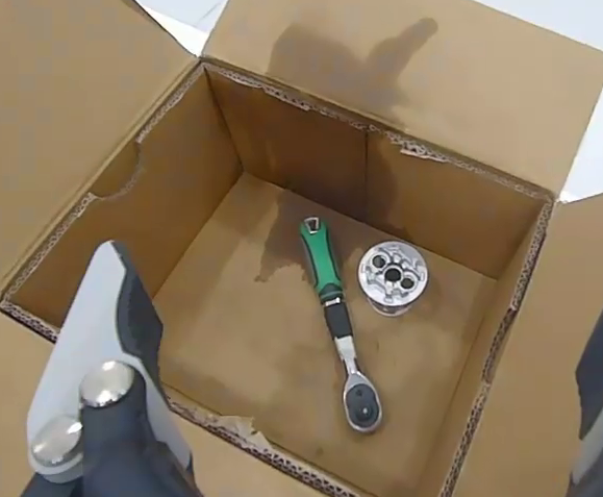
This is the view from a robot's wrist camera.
pixel x=305, y=346 depth (from camera): 18.2 inches
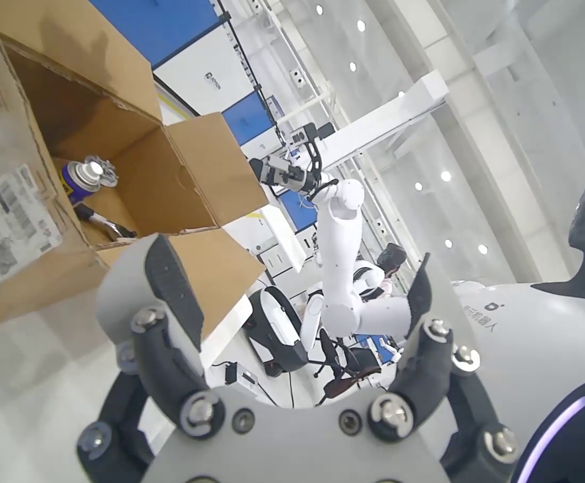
the box near x=108, y=121 depth (from camera): 15.7 inches
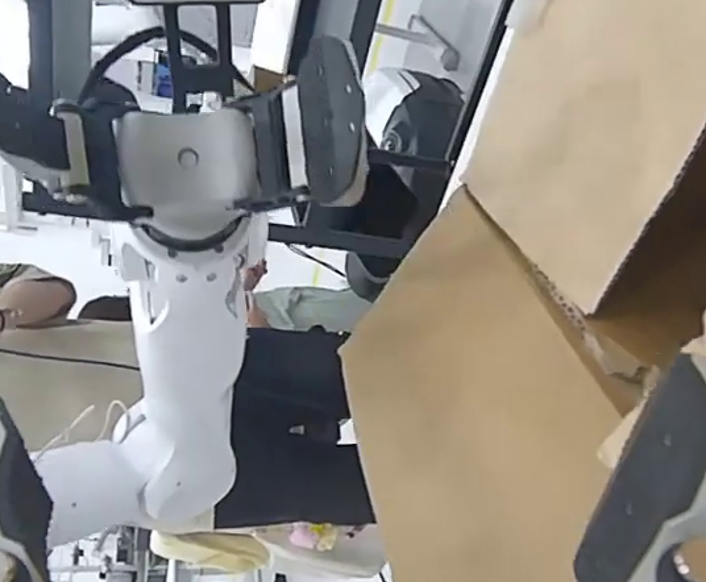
pixel x=434, y=133 depth (from camera): 58.4 inches
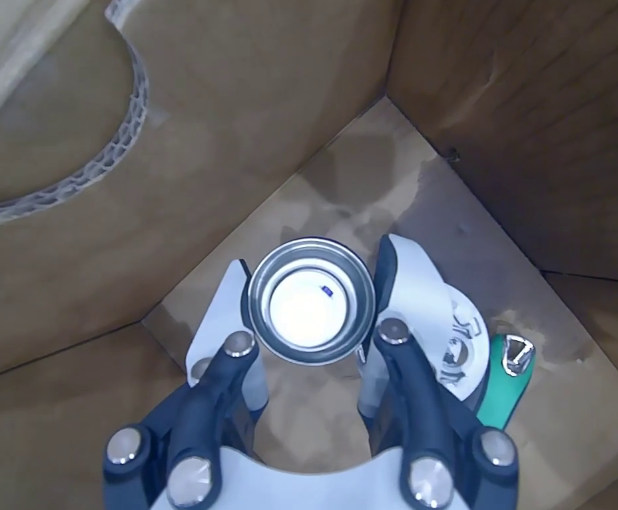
pixel x=110, y=105 depth (from camera): 2.7 inches
